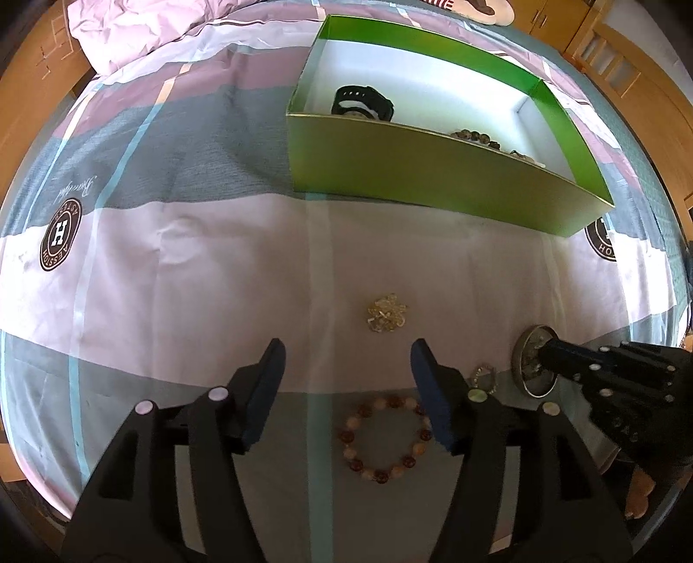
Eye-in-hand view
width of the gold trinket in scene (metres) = 0.026
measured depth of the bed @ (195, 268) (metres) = 0.155
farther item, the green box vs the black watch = black watch
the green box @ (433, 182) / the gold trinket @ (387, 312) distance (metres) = 0.090
